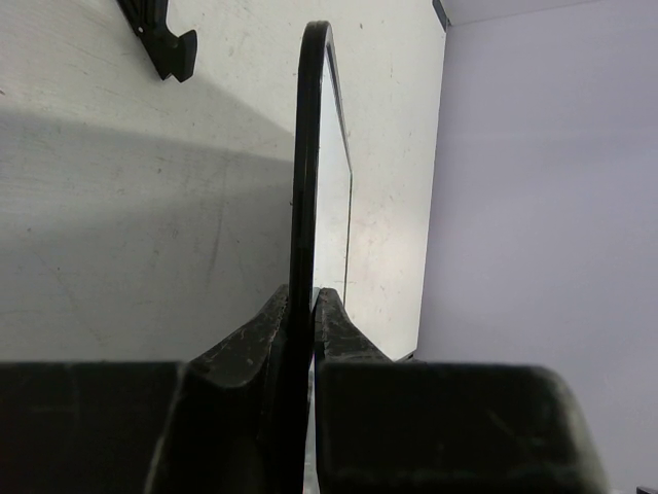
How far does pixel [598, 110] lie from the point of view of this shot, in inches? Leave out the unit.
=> 29.3
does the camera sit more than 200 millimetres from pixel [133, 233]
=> Yep
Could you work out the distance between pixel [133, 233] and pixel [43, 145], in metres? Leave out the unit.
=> 0.071
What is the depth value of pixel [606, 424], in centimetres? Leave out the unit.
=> 72.6
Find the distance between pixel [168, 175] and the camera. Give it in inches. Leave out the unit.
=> 11.0
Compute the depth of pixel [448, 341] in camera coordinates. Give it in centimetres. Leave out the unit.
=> 87.1
